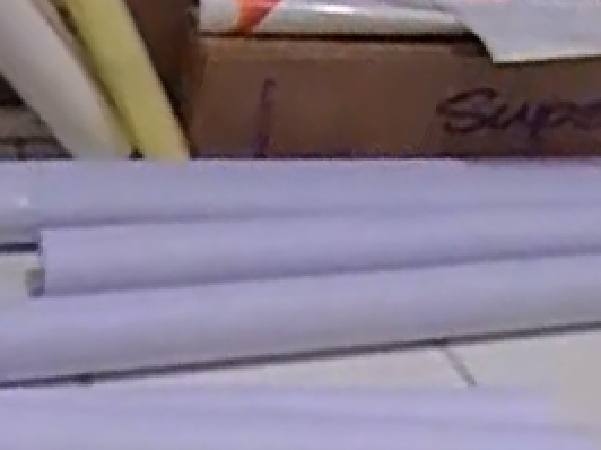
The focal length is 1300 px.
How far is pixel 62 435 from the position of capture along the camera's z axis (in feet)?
2.976

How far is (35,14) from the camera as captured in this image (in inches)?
50.56

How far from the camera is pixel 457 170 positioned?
131.6 centimetres

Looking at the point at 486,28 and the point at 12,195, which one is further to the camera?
the point at 486,28

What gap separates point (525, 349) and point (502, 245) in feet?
0.555

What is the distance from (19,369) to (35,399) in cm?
4.3

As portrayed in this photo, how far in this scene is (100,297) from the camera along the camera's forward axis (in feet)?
3.671

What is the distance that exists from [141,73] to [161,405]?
478mm

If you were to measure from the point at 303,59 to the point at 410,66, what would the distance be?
115 millimetres

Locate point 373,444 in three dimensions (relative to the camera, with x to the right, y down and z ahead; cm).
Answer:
(5.0, 15.0, 90.5)

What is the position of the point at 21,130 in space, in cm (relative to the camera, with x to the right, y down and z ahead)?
(-29.7, -10.1, 137.7)

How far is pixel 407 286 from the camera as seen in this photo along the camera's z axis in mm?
1164

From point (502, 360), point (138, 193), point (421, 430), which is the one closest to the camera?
point (421, 430)

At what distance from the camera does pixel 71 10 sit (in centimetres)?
129.4

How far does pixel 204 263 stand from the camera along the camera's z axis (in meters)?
1.192

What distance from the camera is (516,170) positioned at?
1.343 metres

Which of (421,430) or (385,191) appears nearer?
(421,430)

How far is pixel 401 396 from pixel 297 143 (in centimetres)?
50.8

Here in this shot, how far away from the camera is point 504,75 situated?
4.479ft

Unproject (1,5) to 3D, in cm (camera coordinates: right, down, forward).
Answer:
(-29.6, -21.6, 126.9)

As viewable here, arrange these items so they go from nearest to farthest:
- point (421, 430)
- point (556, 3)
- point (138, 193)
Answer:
point (421, 430), point (138, 193), point (556, 3)

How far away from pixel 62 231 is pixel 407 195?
0.352 metres
